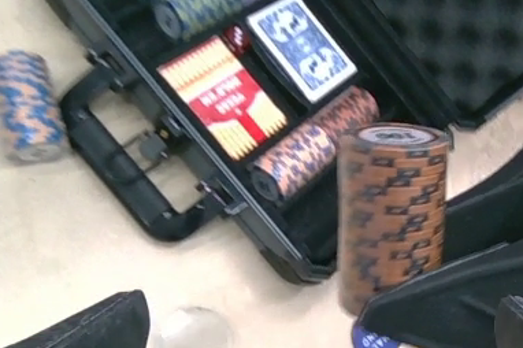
How long is the blue deck near (x=303, y=48), as best you can tell? In inches, please. Answer: 3.8 inches
Please determine how far apart the red deck near (x=221, y=96) and the blue deck near (x=303, y=48) are. In inches, please. Answer: 4.1 inches
